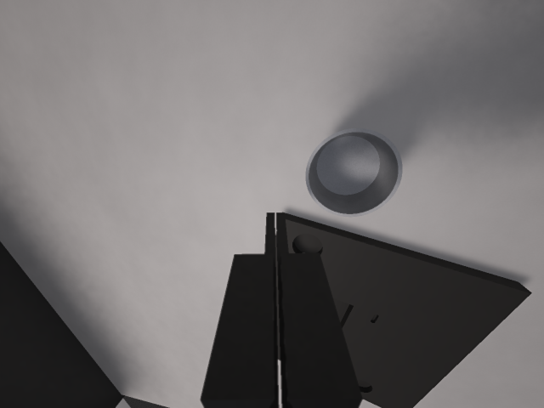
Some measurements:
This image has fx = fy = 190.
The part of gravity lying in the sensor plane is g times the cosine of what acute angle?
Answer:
63 deg
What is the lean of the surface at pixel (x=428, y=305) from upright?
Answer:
90 deg
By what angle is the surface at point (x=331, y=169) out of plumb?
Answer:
90 deg
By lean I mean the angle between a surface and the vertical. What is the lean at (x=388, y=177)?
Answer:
4 deg
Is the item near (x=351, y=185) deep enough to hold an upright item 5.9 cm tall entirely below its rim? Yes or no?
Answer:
No
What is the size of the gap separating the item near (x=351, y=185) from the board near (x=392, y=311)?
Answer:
3.1 cm
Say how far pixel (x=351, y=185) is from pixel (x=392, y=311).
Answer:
12.5 cm
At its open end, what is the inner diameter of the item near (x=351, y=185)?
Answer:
5.0 cm
